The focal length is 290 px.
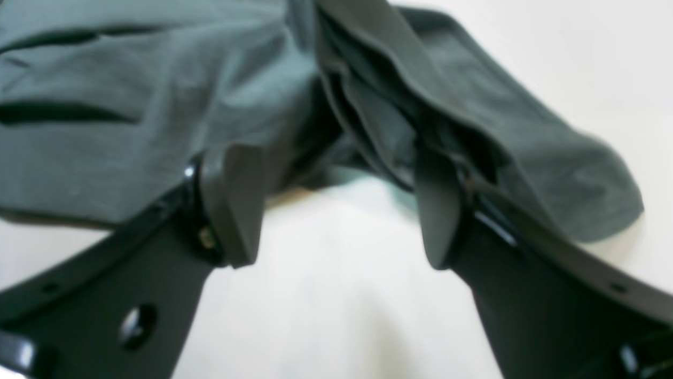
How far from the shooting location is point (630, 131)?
0.575 feet

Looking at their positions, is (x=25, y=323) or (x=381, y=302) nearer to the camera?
(x=25, y=323)

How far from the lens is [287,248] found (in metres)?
0.19

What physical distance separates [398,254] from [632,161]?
0.15 metres

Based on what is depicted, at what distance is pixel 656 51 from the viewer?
18.2cm

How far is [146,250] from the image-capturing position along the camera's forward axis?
63 mm

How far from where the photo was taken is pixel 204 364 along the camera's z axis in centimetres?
18.2

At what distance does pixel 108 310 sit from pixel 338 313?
0.14 metres

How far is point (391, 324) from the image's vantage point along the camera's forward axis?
6.81 inches

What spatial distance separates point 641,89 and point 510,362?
0.702ft

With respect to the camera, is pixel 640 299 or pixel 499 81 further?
pixel 499 81

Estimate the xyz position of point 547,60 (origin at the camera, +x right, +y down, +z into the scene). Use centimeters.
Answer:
(14.0, -8.5, 19.1)

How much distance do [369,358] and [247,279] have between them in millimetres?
89

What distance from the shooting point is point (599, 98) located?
0.18 metres

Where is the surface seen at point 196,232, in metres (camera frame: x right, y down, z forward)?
(-0.037, 0.011, 0.078)

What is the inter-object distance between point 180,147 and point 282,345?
137mm

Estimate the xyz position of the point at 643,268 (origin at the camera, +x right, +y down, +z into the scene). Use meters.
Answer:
(0.172, 0.044, 0.160)

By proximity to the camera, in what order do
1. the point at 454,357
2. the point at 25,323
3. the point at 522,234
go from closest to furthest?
the point at 25,323 < the point at 522,234 < the point at 454,357

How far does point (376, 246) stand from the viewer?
18.3 centimetres

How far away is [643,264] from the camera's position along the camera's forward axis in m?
0.16

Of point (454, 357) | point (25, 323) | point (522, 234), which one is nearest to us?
point (25, 323)

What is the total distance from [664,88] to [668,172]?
55mm

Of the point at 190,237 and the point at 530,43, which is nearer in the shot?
the point at 190,237
